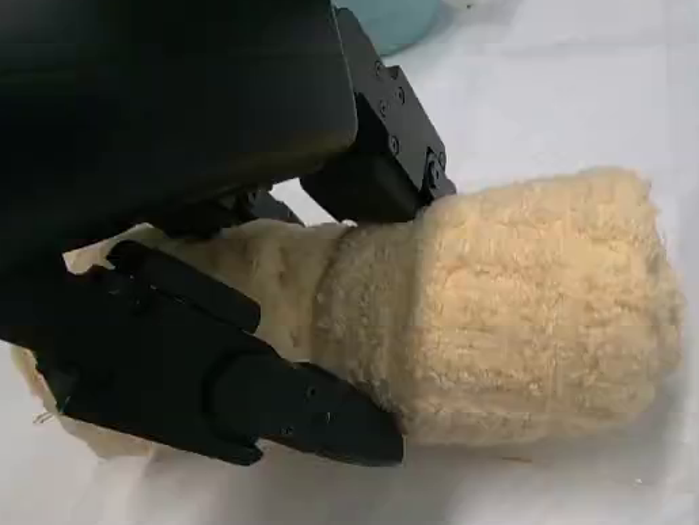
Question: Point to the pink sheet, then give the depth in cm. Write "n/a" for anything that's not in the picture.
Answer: n/a

Question: Tell me the distance from the viewpoint to the point at (601,217). A rough figure will do. Answer in a sentence.
Answer: Its depth is about 11 centimeters.

